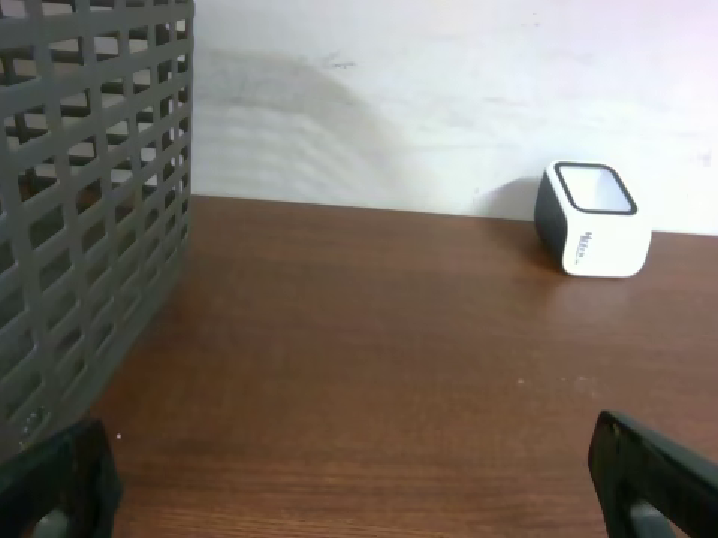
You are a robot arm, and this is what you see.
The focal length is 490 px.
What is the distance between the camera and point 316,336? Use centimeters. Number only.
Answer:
39
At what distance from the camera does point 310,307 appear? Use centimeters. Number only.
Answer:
43
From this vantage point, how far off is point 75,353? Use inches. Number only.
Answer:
11
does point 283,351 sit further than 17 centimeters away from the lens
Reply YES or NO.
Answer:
YES
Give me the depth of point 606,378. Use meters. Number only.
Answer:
0.38
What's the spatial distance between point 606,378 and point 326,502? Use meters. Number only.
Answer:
0.24
